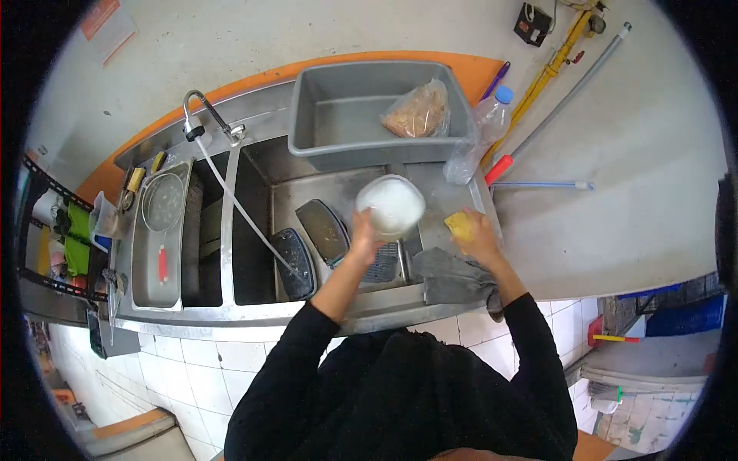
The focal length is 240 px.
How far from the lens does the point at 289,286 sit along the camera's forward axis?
76.7 centimetres

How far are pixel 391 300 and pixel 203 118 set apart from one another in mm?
835

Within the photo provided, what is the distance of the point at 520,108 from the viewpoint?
2.086ft

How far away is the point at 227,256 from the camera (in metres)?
0.548

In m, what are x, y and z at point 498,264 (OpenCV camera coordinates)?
(0.248, 0.064, 0.422)

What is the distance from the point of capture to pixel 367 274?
2.801ft

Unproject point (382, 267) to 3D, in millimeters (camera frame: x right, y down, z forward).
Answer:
(29, 128, 855)

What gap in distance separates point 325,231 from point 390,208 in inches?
15.59

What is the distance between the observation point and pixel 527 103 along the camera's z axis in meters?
0.609

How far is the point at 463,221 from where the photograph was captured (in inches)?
21.94

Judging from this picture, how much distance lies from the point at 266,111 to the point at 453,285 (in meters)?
0.788

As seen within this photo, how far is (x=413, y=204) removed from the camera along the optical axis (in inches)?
20.25

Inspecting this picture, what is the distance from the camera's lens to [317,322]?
40.0 cm

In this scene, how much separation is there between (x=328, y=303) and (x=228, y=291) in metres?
0.344

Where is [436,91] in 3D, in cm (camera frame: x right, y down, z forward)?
(18.6, -42.0, 59.9)

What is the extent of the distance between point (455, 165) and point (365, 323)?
1.434 feet

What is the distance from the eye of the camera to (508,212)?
1.040m
